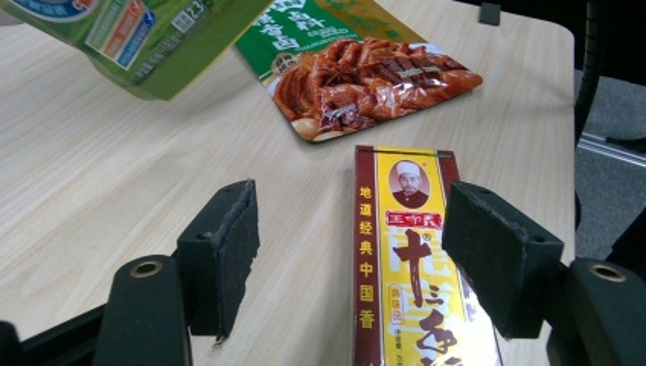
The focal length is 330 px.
Operator: Of the two, the point at (125, 43) and the point at (147, 273), which is closest to the camera?
Robot: the point at (147, 273)
Operator: Give me the depth of the point at (75, 151). Roughly is fine.
Robot: approx. 219 mm
Operator: dist the point at (69, 148) to the point at (239, 285)? Roughly is fine.
Robot: approx. 210 mm
Operator: Give the depth of the point at (69, 148) relative to the camera. Roughly is fine.
Robot: approx. 221 mm
Operator: Between the point at (239, 285) and the point at (374, 232), which is at greater depth?
Robot: the point at (374, 232)
Operator: does the camera sit more than 100 mm from the point at (314, 28)
Robot: yes
Operator: how far between the point at (147, 273) and the point at (75, 151)
Roughly is fine.
Robot: approx. 207 mm
